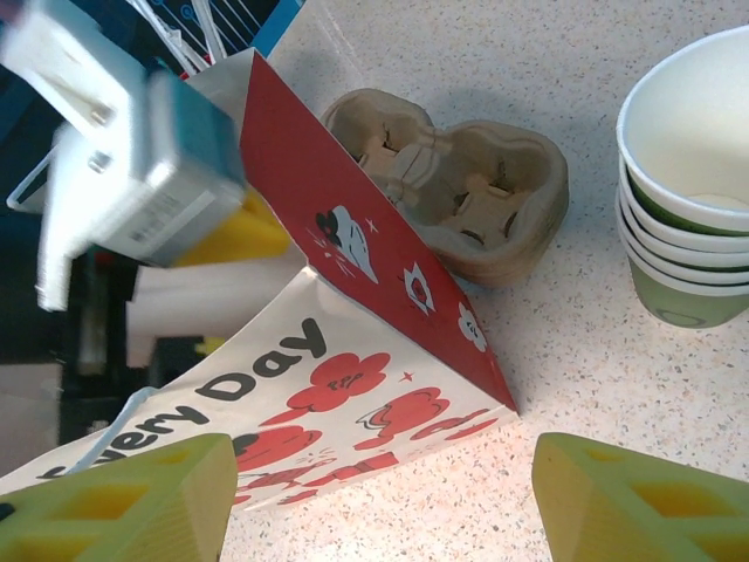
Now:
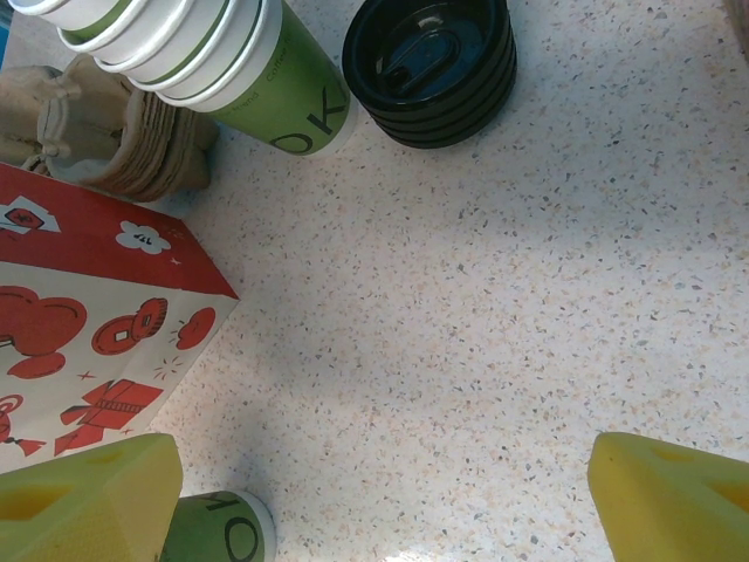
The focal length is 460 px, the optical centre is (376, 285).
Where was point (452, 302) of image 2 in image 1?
out of view
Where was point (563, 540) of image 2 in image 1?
out of view
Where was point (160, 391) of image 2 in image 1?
[396, 463]
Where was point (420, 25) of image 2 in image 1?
out of view
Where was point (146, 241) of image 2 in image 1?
[474, 333]
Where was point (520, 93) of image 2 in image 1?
out of view
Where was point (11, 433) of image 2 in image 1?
[298, 477]
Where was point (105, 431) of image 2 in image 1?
[334, 480]
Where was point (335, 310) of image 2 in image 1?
hidden
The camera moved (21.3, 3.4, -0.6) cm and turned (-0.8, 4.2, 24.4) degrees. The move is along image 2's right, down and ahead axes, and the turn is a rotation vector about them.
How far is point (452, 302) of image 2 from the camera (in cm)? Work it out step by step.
Match in image 1: out of view, so can't triangulate
Depth by eye ≈ 26.4 cm
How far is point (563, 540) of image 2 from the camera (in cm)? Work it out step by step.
Match in image 1: out of view, so can't triangulate
Depth by eye ≈ 21.6 cm
